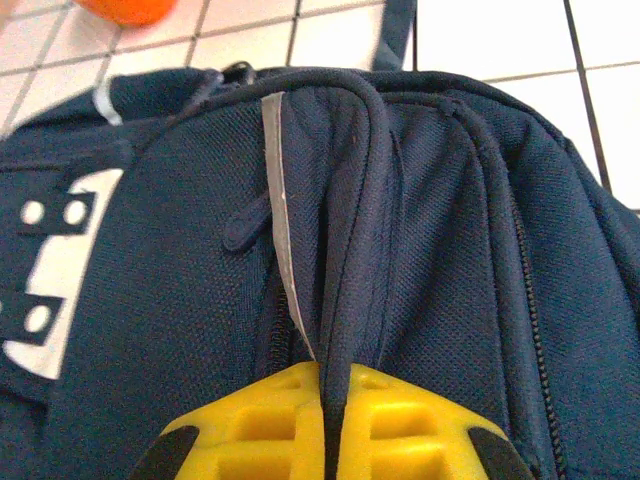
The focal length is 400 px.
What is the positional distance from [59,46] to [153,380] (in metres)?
0.446

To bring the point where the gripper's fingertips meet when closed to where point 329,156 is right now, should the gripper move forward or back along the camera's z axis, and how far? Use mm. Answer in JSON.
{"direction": "forward", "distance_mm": 42}

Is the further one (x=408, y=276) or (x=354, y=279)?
(x=408, y=276)

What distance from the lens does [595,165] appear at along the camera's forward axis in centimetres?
21.5

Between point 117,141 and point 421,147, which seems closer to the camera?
point 421,147

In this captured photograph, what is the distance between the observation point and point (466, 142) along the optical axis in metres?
0.146

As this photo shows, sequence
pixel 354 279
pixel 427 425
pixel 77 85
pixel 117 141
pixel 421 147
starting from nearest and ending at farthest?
pixel 427 425 → pixel 354 279 → pixel 421 147 → pixel 117 141 → pixel 77 85

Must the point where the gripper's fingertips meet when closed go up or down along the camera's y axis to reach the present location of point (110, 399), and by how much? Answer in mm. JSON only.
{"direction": "down", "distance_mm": 29}

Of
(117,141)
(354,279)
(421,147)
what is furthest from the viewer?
(117,141)

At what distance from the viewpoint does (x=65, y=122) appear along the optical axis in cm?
27.3

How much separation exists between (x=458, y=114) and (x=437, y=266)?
6.7 centimetres

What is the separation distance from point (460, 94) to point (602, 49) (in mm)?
139

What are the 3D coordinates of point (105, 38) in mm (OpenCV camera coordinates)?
(-223, -214, 411)

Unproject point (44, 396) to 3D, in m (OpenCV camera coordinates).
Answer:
(-0.134, 0.075, 0.191)

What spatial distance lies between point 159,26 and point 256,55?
136mm

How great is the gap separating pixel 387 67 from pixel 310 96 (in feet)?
0.525

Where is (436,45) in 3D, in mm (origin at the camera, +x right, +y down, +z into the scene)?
(85, -141, 282)

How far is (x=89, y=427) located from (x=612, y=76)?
32.9 centimetres

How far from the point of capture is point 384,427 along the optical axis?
0.073 m

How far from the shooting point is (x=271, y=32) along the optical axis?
1.112 feet

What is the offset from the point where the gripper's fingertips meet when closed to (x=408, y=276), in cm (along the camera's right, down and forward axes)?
(2.8, -2.3, 3.4)

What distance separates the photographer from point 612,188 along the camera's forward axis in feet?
0.682

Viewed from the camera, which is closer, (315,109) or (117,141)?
(315,109)

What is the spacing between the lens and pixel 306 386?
0.262 feet

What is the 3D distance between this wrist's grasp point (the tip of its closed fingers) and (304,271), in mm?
36

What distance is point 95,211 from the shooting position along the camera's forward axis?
228mm

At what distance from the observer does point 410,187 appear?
0.472 feet
